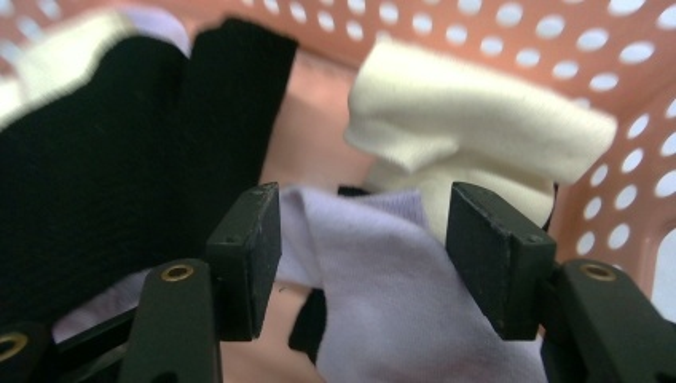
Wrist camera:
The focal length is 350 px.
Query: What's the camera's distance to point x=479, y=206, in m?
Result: approximately 0.083 m
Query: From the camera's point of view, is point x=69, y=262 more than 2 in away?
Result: yes
